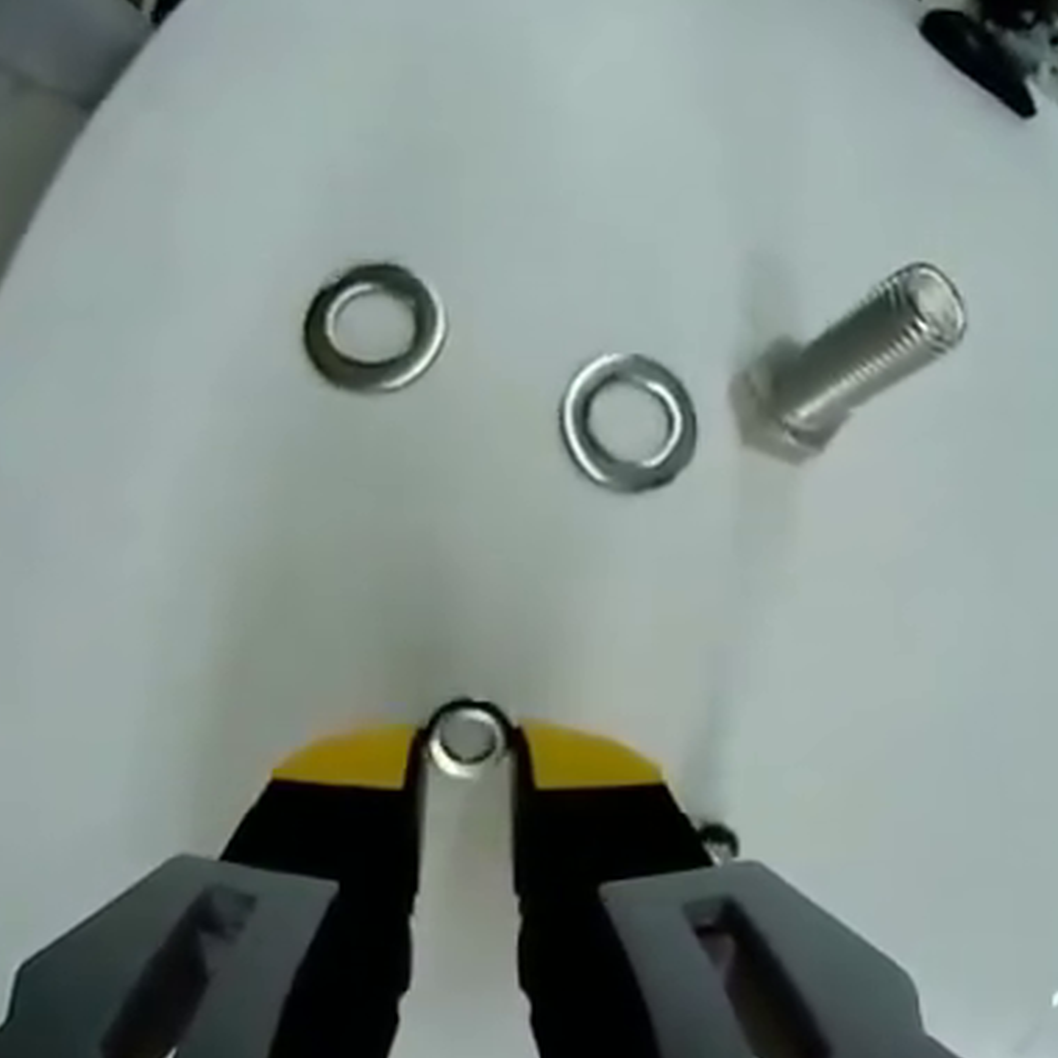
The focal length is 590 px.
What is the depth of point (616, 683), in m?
0.13
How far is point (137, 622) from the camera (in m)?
0.13
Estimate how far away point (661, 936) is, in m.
0.05
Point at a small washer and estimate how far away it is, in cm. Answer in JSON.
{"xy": [377, 277], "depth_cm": 14.9}
